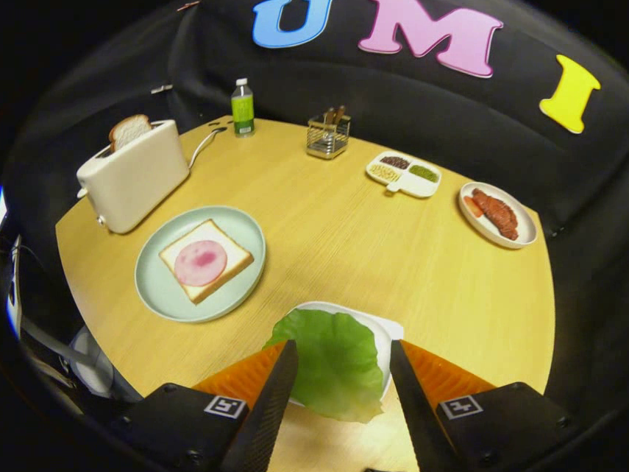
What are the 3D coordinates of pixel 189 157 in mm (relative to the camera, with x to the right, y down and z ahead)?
(-354, -247, 573)

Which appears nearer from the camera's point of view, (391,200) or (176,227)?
(176,227)

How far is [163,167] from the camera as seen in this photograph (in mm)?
388

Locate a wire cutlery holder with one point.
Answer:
(327, 135)

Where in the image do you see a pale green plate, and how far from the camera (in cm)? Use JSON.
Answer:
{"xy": [160, 298], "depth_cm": 27.6}

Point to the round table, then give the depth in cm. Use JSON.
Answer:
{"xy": [344, 232], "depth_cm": 38.8}

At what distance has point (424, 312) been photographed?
278 millimetres

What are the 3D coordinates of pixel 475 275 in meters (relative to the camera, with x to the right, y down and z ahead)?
(0.248, 0.069, 0.309)

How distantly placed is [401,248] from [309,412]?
0.299 m

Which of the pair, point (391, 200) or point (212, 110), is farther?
point (212, 110)

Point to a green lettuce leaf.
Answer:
(333, 364)

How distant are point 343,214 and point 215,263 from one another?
0.233 m

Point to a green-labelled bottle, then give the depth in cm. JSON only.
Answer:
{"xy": [243, 108], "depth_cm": 57.3}

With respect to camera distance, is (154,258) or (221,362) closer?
(221,362)

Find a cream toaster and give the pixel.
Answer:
(134, 175)

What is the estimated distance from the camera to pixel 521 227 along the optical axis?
376 millimetres

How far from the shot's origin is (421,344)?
0.808 ft

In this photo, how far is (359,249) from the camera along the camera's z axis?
36.2 centimetres

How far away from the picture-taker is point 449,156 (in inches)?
22.27

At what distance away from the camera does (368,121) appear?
0.617 m

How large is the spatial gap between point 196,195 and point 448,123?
2.096 ft

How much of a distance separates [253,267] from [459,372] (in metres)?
0.285

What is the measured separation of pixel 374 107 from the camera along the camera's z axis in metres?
0.575
